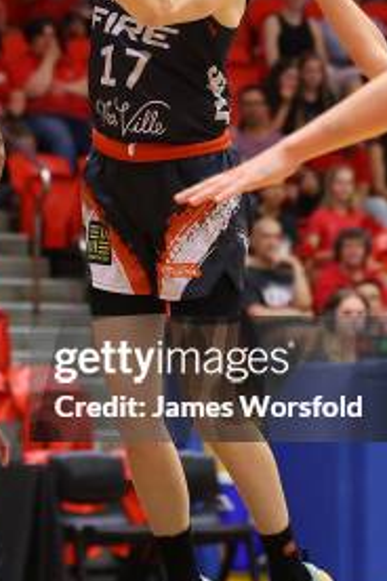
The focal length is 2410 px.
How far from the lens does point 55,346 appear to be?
1089 cm

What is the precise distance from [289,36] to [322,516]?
5.34 meters

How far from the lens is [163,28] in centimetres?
684

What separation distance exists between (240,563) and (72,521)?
66.9 inches

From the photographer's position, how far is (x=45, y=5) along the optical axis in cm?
1865

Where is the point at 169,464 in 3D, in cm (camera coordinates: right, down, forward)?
(-7, 51, 713)

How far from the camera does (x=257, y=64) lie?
18.5 metres

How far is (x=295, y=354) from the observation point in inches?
466

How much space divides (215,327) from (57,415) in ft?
3.86

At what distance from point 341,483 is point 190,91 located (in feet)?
24.0

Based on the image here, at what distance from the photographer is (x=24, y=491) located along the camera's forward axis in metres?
13.6

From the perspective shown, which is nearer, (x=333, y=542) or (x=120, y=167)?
(x=120, y=167)

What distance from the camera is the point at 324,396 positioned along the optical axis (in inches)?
399

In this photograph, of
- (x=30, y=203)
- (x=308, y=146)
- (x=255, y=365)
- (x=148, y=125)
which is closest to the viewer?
(x=308, y=146)

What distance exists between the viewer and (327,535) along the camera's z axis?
1413 centimetres

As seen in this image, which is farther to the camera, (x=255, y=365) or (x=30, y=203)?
(x=30, y=203)

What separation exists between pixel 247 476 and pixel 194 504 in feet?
24.5

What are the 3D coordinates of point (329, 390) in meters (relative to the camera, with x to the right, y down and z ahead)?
(0.62, 0.46, 11.11)

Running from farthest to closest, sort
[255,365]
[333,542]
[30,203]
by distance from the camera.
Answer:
[30,203], [333,542], [255,365]

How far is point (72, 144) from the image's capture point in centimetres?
1737

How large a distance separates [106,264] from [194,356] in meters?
0.42

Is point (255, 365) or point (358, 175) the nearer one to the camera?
point (255, 365)

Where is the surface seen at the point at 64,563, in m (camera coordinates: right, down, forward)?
(-0.75, 1.57, 13.98)
